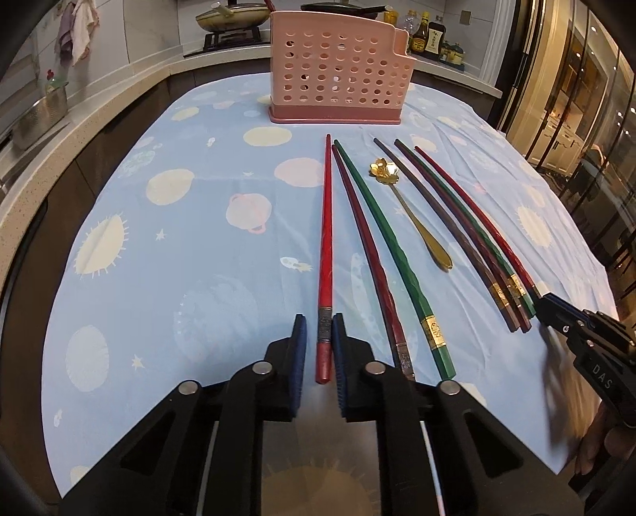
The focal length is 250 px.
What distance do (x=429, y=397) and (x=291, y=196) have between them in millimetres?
161

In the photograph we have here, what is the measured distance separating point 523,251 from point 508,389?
13.8 centimetres

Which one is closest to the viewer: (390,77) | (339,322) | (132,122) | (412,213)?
(339,322)

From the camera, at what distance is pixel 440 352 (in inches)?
4.62

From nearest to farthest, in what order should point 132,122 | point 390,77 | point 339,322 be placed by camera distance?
1. point 339,322
2. point 390,77
3. point 132,122

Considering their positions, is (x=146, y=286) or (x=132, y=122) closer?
(x=146, y=286)

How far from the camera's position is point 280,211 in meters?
0.173

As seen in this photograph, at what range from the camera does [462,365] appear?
0.115 m

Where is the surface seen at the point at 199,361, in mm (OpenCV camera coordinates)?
(-63, 54, 109)

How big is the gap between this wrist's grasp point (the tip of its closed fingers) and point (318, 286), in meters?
0.021

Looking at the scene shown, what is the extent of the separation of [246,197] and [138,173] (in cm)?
14.3

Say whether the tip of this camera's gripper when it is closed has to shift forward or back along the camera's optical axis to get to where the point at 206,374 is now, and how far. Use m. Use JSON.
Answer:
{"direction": "back", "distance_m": 0.025}

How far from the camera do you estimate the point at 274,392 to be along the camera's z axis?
70mm

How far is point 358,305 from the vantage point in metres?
0.136

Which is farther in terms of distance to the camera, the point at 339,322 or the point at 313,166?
the point at 313,166

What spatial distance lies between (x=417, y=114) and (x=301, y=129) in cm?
22.5

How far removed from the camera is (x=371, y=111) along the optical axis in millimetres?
275

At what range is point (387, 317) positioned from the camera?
0.430 feet

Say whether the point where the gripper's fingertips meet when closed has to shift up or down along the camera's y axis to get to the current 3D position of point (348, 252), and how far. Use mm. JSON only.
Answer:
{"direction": "up", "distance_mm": 38}

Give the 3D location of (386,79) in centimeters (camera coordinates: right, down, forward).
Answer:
(8.5, -22.4, 23.9)

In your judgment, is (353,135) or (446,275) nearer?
(446,275)

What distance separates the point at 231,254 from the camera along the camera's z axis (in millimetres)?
149

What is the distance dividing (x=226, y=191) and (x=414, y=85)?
548 mm

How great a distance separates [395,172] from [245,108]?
0.780ft

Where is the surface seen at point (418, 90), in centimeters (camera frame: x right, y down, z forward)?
(23.5, -39.6, 44.3)

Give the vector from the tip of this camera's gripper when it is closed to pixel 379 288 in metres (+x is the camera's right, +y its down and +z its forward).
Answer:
(0.037, -0.017, 0.011)

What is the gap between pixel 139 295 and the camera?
126 mm
